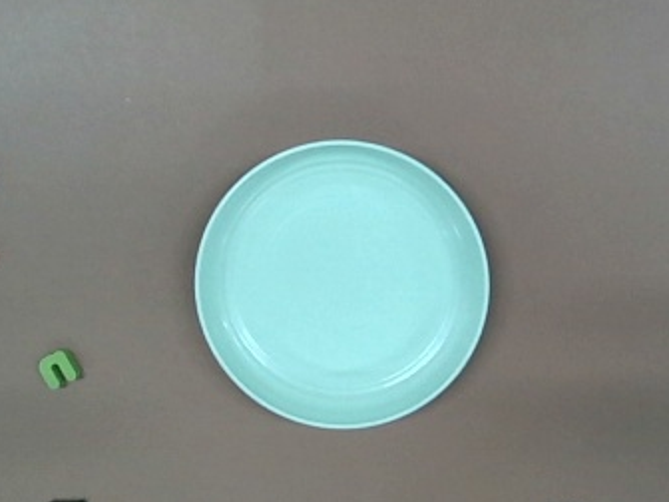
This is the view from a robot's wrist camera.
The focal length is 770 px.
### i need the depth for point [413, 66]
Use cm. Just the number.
51.9

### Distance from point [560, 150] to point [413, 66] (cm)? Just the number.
11.6

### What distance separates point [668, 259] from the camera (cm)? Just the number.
52.6

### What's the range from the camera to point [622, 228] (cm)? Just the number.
52.5

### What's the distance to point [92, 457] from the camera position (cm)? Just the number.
57.9

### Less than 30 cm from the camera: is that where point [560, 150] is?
no

